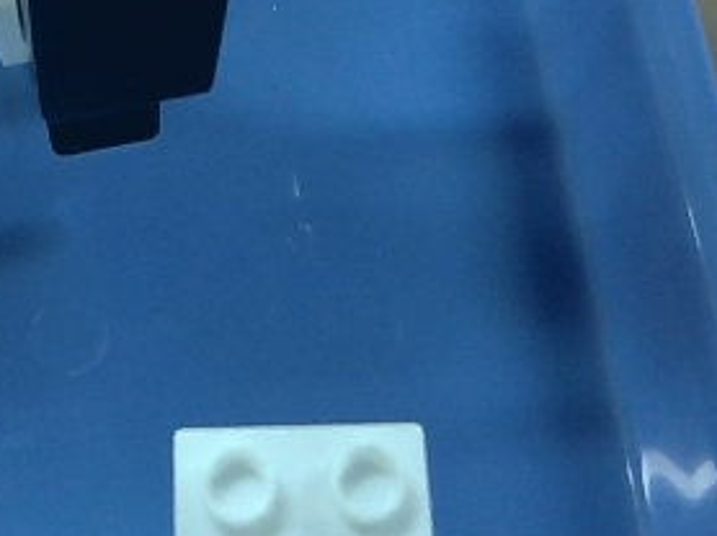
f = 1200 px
which is deeper the spot at (192, 50) or the spot at (277, 57) Answer: The spot at (277, 57).
Report the depth value at the spot at (506, 14). Answer in cm. Answer: Roughly 28.5 centimetres.
What distance is the spot at (205, 277) from the camera at in cm? Answer: Roughly 24.9 centimetres.
From where the camera is, is the spot at (677, 106) the more distant one compared to the spot at (264, 490)? Reply YES or NO. Answer: YES.
How far is the spot at (367, 117) from me, looking through this camera in cm? Answer: Roughly 26.9 centimetres.
